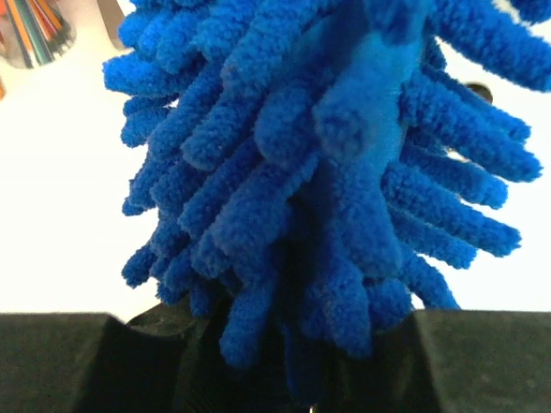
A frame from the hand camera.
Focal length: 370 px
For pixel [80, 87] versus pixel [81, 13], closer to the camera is pixel [80, 87].
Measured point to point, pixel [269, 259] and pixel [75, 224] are 11.4 inches apart.
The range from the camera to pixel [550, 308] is 9.3 inches.
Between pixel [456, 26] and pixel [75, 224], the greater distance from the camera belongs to pixel [75, 224].
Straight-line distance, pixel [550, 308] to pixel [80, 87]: 18.1 inches.
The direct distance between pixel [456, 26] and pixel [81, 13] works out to 20.7 inches.
